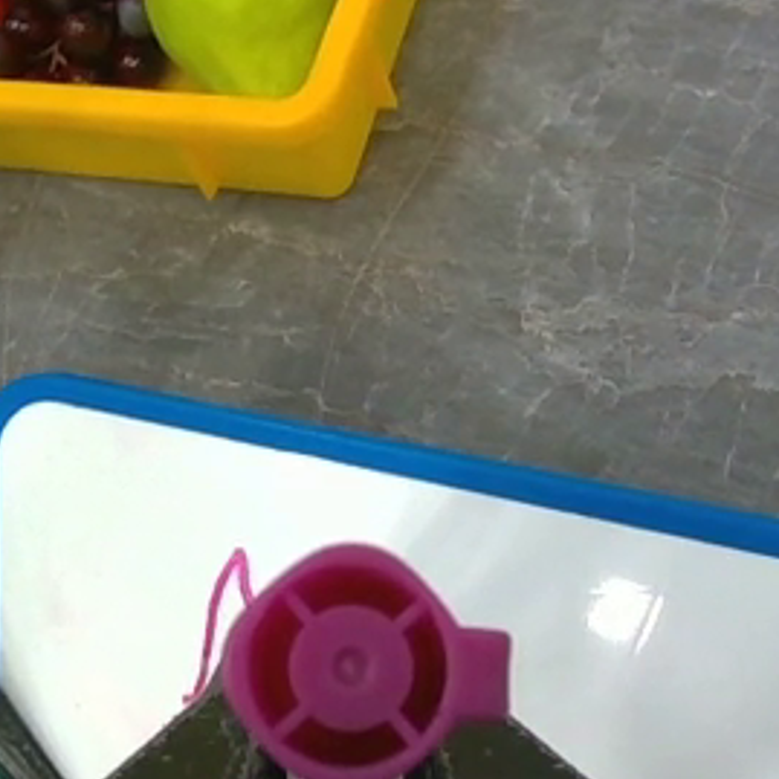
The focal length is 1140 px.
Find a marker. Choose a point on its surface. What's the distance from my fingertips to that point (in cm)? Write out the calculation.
Where the fingertips would meet: at (345, 630), depth ≈ 14.9 cm
Marker: at (351, 664), depth ≈ 8.4 cm
Ahead = object depth − fingertip depth = 8.4 − 14.9 = -6.5 cm
Right of the fingertips ≈ 0.1 cm
Down from the fingertips ≈ -0.5 cm
Total distance = √(ahead² + right² + down²) = √((-6.5)² + 0.1² + (-0.5)²) = 6.5 cm
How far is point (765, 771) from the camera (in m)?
0.193
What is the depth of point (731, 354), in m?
0.353
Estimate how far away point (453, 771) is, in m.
0.091
